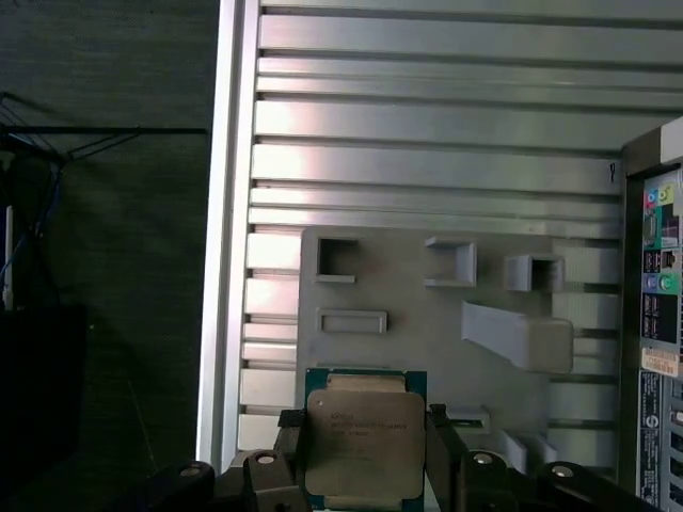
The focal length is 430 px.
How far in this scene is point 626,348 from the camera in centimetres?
35.0

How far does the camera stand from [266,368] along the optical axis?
14.72 inches

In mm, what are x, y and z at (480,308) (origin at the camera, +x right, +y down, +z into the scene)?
(108, 37, 325)

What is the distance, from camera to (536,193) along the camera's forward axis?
375 mm

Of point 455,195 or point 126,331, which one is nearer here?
point 455,195

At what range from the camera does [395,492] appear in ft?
0.493

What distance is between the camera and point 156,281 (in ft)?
4.039

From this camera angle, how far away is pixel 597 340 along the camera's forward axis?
0.368 m

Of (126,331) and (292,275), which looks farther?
(126,331)

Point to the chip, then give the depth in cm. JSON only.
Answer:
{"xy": [365, 440], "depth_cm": 15.2}

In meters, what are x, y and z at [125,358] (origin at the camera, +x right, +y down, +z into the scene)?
(-0.622, 0.286, 1.222)

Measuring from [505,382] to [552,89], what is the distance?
26.4 centimetres

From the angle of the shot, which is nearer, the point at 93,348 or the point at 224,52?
the point at 224,52

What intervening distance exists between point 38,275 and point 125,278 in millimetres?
247

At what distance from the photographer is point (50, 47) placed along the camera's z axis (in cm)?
128.9

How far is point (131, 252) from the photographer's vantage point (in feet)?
4.065

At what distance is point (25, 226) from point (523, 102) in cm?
122.0
